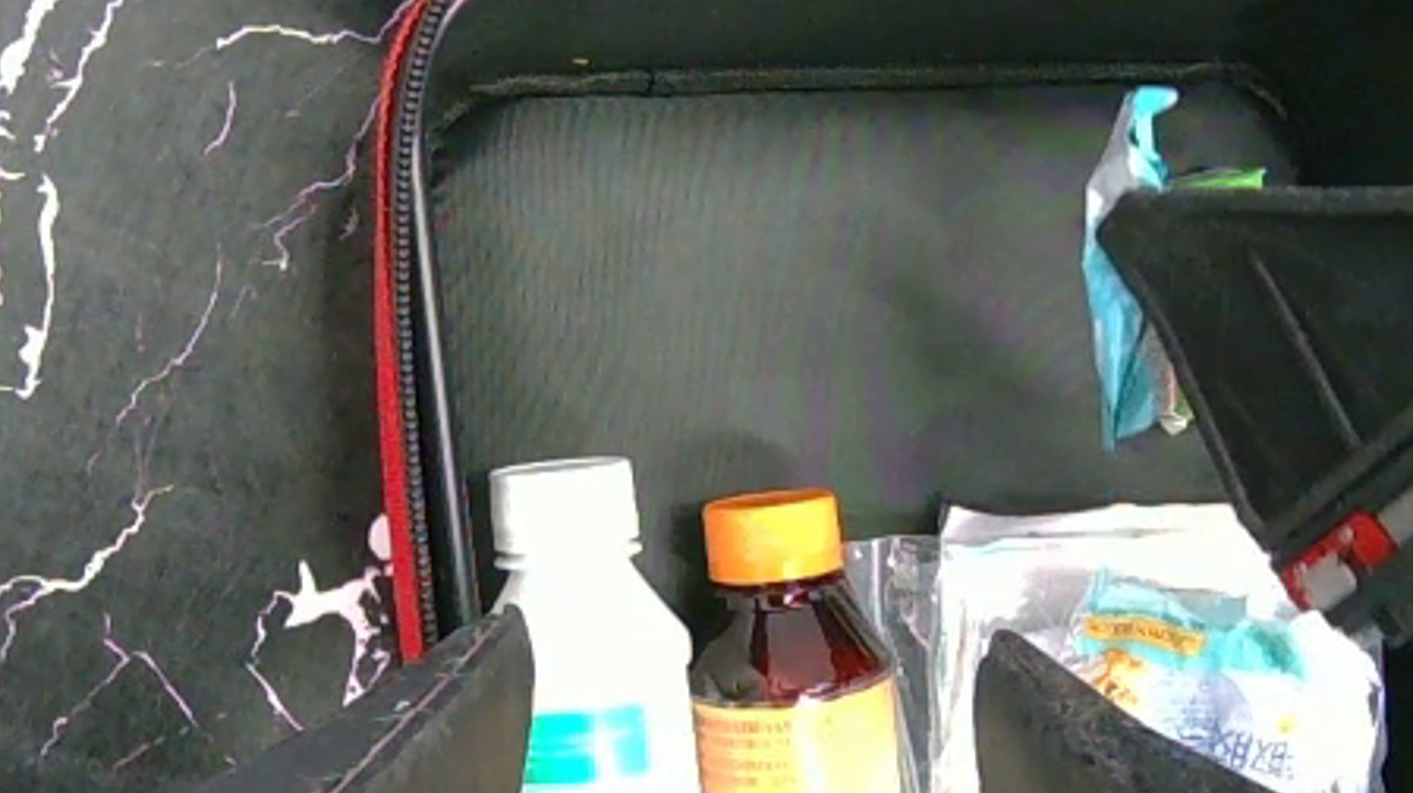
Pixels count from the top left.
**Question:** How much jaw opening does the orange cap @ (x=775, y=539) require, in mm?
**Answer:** 17 mm

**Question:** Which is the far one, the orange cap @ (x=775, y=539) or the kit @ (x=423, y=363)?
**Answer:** the orange cap

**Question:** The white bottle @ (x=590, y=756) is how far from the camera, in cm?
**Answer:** 23.5 cm

